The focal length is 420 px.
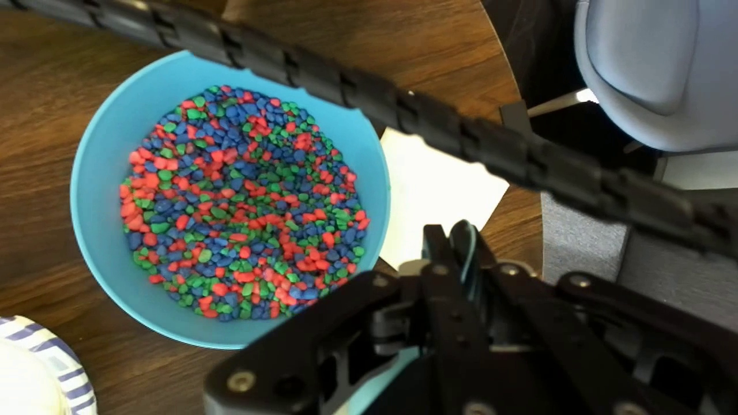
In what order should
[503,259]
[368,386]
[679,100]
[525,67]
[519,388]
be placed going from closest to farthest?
[519,388] → [368,386] → [503,259] → [679,100] → [525,67]

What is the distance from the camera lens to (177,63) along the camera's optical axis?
0.234 meters

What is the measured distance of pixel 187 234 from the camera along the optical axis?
0.838ft

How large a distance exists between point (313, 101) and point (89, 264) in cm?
15.6

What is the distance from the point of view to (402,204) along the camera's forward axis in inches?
13.37

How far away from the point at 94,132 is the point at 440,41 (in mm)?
259

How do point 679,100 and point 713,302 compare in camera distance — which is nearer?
point 713,302

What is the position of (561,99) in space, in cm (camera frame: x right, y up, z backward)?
(64.7, 37.6, -145.0)

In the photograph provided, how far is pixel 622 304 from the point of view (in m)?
0.109

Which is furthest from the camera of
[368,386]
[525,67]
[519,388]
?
[525,67]

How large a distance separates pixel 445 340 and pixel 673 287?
1316 millimetres

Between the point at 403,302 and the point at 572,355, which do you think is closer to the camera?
the point at 572,355

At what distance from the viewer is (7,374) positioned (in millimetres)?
251

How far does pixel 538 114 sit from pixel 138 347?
1545 millimetres

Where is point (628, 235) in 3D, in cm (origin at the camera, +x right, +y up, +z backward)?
(76.4, -7.9, -126.2)

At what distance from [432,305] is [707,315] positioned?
1.273 metres

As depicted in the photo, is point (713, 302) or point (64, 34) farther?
point (713, 302)

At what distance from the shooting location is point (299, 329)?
9.9 centimetres

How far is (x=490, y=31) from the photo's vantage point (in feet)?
1.197

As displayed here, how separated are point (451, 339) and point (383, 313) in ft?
0.095

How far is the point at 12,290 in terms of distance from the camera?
0.871 ft

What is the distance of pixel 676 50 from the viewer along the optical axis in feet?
4.138

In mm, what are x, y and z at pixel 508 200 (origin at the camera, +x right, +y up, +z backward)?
(120, 7, -374)
